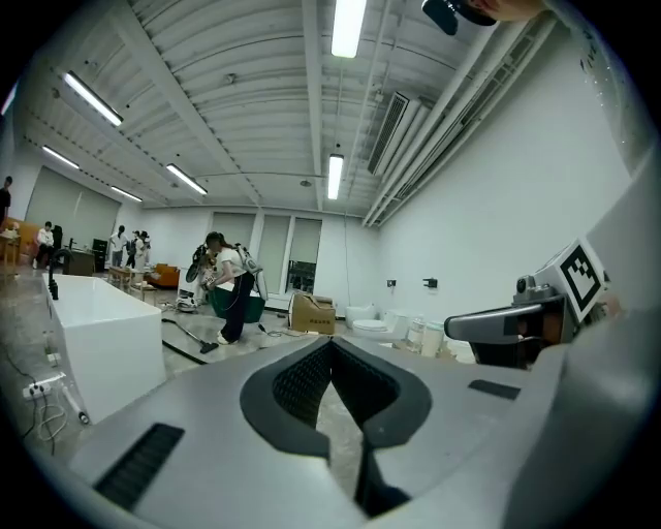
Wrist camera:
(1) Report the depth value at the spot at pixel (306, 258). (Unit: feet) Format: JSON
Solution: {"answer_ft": 13}
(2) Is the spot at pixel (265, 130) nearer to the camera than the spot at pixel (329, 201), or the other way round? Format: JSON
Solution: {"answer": "spot at pixel (265, 130)"}
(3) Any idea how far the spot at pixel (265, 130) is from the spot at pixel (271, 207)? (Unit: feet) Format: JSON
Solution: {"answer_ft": 8}
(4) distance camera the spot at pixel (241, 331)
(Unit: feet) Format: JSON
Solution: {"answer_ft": 6}
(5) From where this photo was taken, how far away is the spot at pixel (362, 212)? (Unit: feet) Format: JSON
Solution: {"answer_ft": 13}
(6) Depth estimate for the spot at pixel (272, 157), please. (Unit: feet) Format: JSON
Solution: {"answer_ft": 8}
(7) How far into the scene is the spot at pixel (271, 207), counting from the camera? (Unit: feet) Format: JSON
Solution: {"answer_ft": 13}
